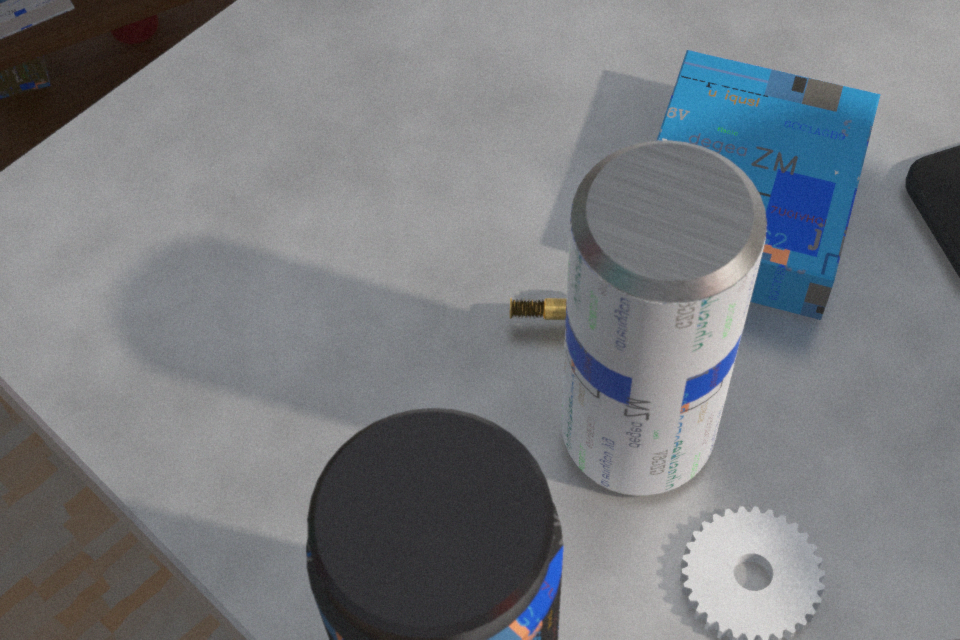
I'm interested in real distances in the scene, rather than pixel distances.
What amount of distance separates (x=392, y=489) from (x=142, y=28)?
4.631 feet

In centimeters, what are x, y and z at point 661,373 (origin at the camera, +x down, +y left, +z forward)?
(1.5, -5.2, 42.3)

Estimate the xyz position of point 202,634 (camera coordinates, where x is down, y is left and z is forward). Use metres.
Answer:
(0.286, 0.252, 1.347)

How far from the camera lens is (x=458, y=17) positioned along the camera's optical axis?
2.010ft

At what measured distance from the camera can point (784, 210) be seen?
0.53 m

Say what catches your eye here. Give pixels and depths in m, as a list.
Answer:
- can [655, 311]: 0.394 m
- jar [434, 534]: 0.352 m

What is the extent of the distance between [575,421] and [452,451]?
0.12 metres

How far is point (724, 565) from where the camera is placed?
48.1 cm

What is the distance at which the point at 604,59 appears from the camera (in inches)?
23.60

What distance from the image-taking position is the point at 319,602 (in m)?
0.36

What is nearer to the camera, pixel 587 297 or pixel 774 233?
pixel 587 297

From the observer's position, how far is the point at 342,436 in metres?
0.52

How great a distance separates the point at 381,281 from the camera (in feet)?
1.80

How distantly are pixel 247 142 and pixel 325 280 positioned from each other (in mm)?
73

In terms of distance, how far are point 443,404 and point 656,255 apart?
0.15 m

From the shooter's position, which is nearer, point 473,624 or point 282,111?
point 473,624

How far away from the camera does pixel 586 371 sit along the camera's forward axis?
44.4 cm

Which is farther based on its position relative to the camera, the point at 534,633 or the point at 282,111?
the point at 282,111
